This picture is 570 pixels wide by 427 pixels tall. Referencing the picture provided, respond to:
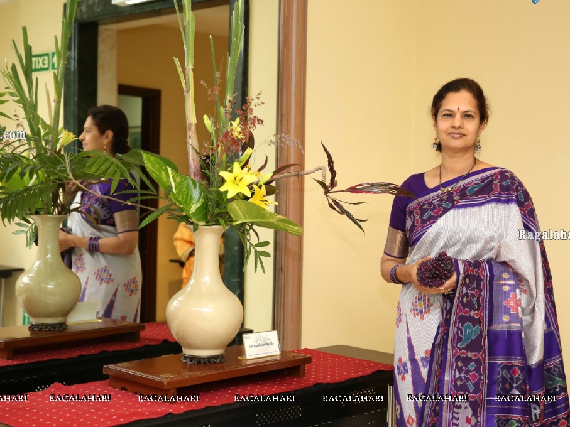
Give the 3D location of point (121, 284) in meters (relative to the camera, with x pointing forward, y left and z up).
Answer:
(2.41, 0.52, -0.23)

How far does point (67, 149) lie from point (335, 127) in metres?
1.18

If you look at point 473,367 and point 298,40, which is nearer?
point 473,367

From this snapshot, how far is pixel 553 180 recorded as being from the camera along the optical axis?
3.06m

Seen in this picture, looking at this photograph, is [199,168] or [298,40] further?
[298,40]

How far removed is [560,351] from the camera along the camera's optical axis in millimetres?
2035

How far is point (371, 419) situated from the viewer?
6.93ft

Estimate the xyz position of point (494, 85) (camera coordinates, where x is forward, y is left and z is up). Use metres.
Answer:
(3.24, -0.91, 0.56)

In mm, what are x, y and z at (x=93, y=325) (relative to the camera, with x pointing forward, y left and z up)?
(2191, 556, -326)

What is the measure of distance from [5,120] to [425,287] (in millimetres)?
1241

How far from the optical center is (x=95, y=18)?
2.37m

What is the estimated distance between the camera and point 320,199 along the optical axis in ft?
9.72

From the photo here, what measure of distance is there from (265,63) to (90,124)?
796 mm

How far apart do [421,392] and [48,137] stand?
4.17ft

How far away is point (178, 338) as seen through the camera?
5.88 feet

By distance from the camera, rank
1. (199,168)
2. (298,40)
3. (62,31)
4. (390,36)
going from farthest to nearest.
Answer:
(390,36), (298,40), (62,31), (199,168)

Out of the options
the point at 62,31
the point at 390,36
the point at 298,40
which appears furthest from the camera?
the point at 390,36

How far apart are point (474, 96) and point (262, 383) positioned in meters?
1.01

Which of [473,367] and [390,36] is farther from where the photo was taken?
[390,36]

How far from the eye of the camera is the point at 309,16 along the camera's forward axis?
2901mm

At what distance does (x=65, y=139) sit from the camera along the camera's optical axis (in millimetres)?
2205

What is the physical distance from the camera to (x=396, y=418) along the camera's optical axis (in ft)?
6.95

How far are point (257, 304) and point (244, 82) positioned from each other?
851 millimetres
